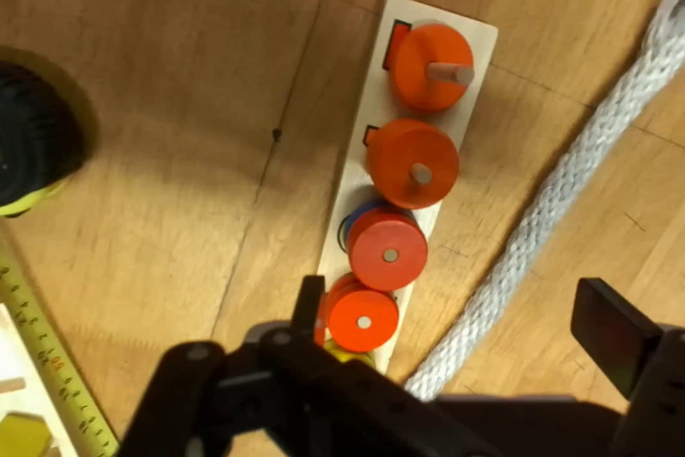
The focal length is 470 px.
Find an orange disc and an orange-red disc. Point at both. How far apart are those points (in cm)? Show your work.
Orange disc: pixel (411, 150), depth ≈ 19.5 cm
Orange-red disc: pixel (385, 237), depth ≈ 20.6 cm
Offset in the image plane ≈ 3.8 cm
Depth offset = 20.6 - 19.5 = 1.1 cm
Straight-line distance = √(offset in the image plane² + depth offset²) = √(3.8² + 1.1²) = 4.0 cm
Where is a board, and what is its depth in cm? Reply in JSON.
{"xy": [380, 108], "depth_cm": 22.0}
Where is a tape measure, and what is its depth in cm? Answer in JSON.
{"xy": [84, 423], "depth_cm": 26.7}
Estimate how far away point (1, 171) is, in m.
0.184
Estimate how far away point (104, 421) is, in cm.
27.3
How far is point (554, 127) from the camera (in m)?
0.237
